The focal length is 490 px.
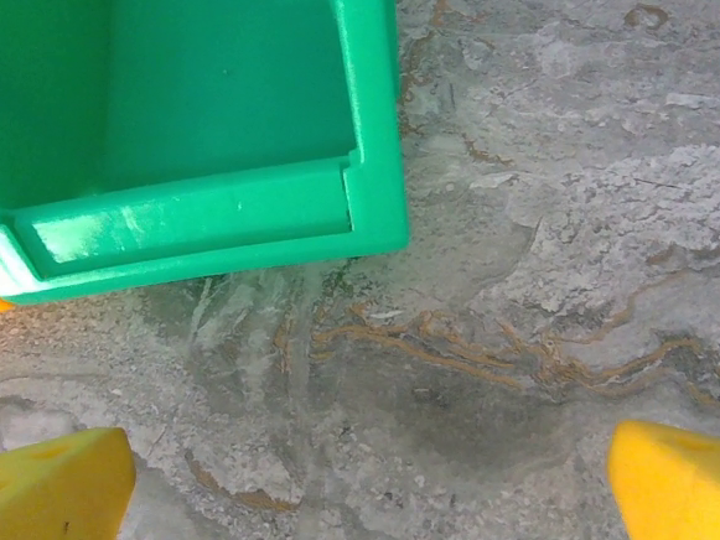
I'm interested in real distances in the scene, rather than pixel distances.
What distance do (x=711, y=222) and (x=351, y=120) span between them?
0.125 meters

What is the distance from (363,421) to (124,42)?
0.593ft

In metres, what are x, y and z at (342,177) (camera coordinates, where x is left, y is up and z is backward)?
(0.004, 0.024, -0.123)

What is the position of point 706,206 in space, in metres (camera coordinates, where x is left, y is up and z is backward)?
(-0.111, 0.020, -0.152)

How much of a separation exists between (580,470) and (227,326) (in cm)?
11.7

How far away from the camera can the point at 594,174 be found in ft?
0.526

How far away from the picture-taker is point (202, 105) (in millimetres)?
188

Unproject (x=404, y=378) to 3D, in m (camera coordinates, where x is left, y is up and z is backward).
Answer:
(-0.014, -0.034, -0.151)

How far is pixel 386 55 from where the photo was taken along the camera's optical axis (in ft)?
0.343

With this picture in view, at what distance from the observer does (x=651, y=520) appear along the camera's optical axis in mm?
81

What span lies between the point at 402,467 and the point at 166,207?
3.93 inches

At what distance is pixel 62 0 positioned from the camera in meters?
0.175

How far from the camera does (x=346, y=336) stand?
15.7cm

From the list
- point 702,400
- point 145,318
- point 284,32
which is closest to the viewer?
point 702,400

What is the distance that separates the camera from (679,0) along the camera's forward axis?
0.174 metres

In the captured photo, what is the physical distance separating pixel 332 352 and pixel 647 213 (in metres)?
0.111

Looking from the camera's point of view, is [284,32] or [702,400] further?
[284,32]

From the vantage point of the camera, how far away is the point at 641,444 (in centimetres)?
8.3

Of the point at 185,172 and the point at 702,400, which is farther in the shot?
the point at 185,172

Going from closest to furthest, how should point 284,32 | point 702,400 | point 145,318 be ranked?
point 702,400, point 145,318, point 284,32

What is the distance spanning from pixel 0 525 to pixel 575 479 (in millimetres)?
133

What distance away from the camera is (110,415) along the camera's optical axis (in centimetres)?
16.1

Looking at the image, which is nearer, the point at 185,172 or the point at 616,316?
the point at 616,316
